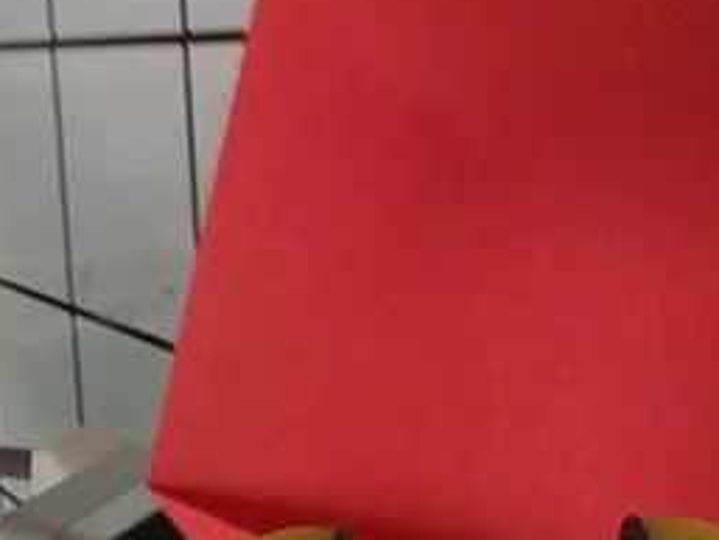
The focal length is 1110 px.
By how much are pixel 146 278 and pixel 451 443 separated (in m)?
0.246

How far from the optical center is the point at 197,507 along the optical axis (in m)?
0.163

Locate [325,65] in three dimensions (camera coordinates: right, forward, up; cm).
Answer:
(-0.4, 13.5, 2.5)

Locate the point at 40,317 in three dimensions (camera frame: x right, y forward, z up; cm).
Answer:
(-12.8, 46.3, -1.8)

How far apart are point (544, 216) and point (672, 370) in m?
0.026

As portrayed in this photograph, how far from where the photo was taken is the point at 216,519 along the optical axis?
16.3 cm

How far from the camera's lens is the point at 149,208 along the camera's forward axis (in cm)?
37.2

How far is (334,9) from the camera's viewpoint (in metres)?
0.132

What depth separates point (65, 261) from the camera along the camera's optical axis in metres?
0.434

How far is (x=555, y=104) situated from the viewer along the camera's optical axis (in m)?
0.131

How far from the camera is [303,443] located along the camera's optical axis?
0.511ft

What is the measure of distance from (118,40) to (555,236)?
26.5 cm

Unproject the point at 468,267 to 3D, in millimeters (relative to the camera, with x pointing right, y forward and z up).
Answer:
(14, 142, 1)

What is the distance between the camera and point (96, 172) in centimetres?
39.9

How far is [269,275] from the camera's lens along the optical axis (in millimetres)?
148

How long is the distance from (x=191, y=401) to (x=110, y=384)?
0.268m
